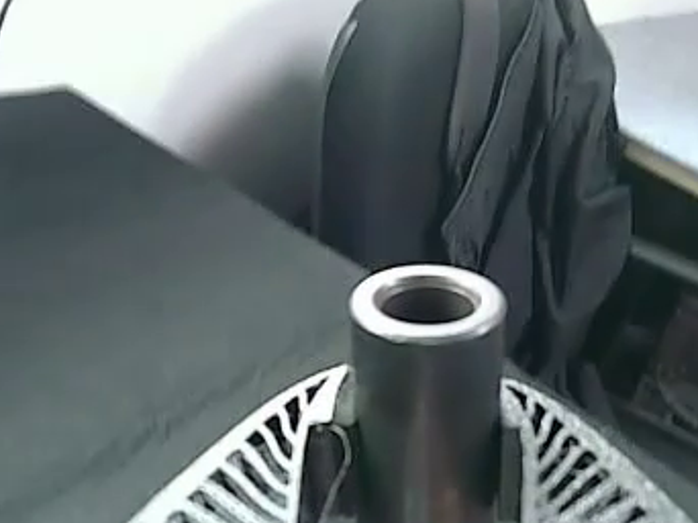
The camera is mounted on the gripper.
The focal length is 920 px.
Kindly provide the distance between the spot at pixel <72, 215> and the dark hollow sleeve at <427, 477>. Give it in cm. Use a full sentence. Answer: distance from the spot at pixel <72, 215> to the dark hollow sleeve at <427, 477> is roughly 47.4 cm
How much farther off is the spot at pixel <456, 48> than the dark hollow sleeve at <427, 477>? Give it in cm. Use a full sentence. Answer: The range offset of the spot at pixel <456, 48> beyond the dark hollow sleeve at <427, 477> is 72.1 cm.
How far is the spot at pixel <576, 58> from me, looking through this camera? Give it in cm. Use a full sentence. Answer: The range from the camera to the spot at pixel <576, 58> is 98.2 cm.
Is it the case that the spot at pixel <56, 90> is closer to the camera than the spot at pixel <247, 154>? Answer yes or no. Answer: Yes
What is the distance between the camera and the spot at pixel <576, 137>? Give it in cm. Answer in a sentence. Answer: The distance from the camera to the spot at pixel <576, 137> comes out to 99.6 cm.
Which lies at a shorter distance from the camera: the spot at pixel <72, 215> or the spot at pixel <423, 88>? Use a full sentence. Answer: Of the spot at pixel <72, 215> and the spot at pixel <423, 88>, nearest the camera position is the spot at pixel <72, 215>.
